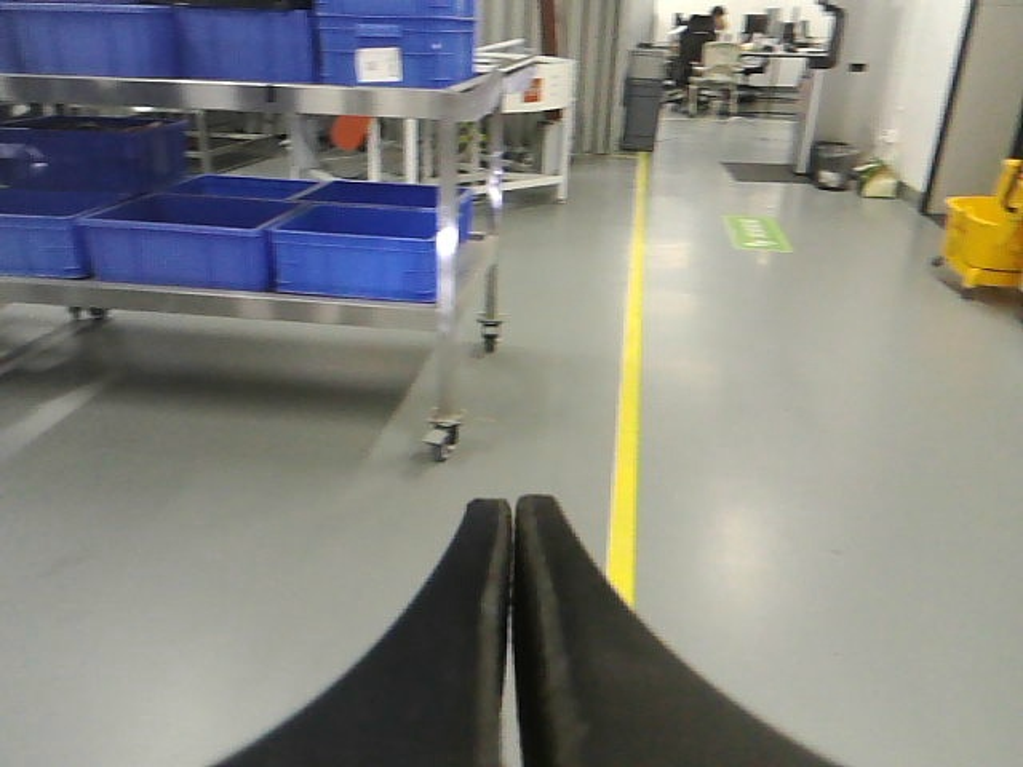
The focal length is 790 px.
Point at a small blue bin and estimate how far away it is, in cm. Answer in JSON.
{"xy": [66, 39], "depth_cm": 184.5}
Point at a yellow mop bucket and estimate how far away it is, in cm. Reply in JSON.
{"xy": [985, 224], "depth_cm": 318.0}
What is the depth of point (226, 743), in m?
1.201
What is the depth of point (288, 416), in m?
2.221
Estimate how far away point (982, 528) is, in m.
1.751
